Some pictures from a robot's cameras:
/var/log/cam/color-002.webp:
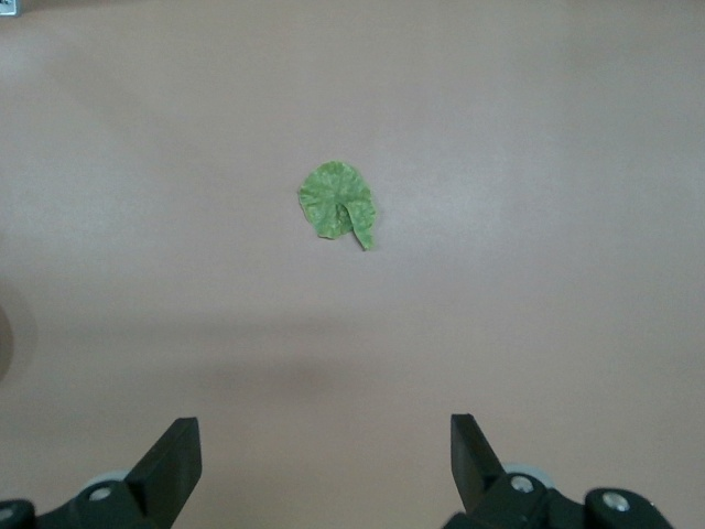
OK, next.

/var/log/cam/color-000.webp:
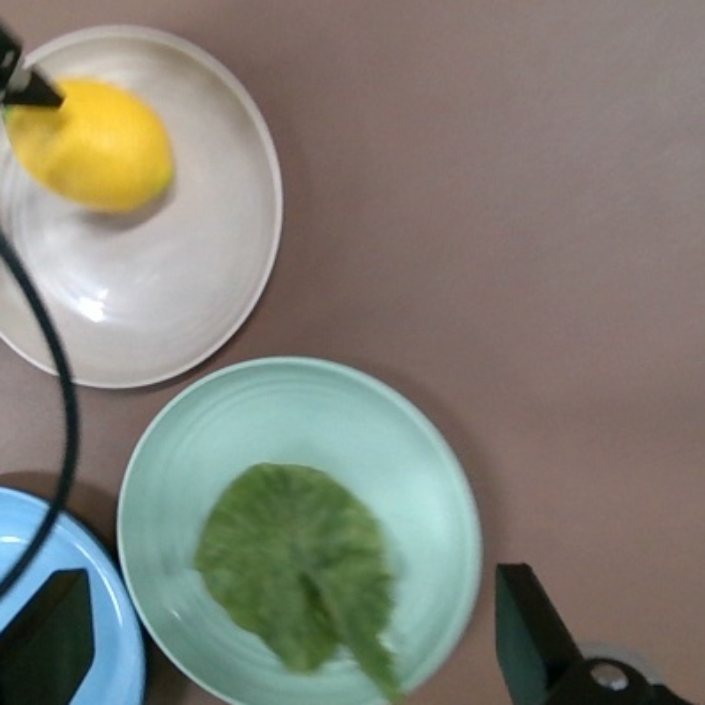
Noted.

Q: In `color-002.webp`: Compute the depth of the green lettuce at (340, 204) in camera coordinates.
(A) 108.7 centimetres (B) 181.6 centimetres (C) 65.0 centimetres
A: C
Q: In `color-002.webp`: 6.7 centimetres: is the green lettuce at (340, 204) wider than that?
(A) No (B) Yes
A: B
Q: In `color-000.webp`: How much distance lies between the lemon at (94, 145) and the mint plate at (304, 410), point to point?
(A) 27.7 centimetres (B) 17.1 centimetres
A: B
